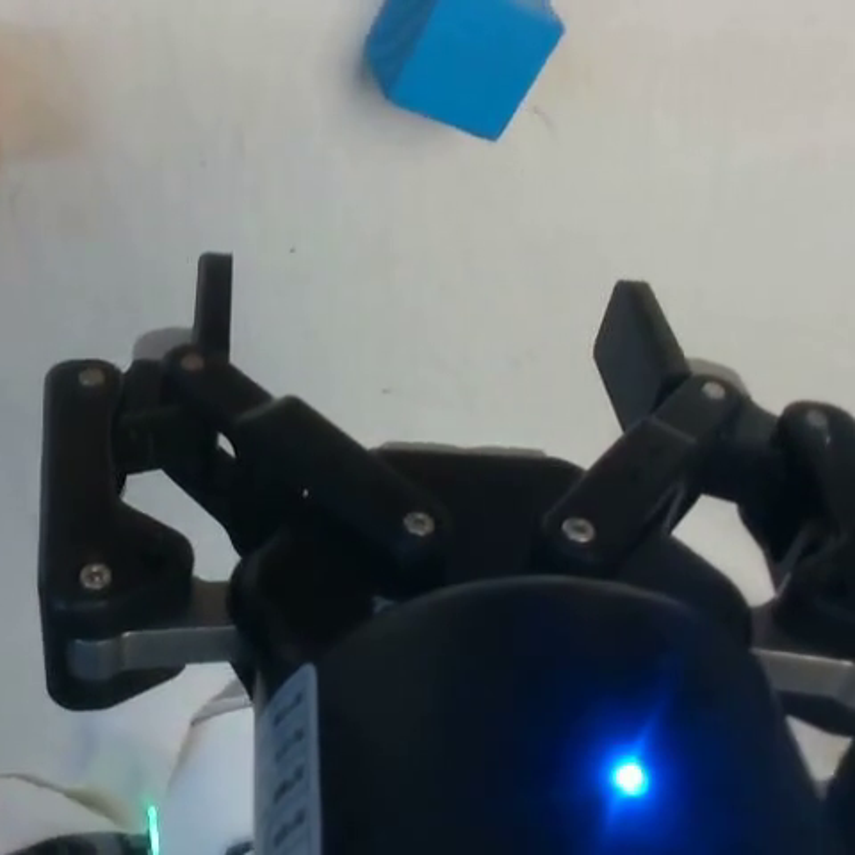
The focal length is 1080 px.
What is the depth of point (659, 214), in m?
0.514
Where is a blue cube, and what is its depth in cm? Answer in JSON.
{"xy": [464, 63], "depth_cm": 39.7}
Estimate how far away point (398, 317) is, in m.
0.535
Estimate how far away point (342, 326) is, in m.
0.534
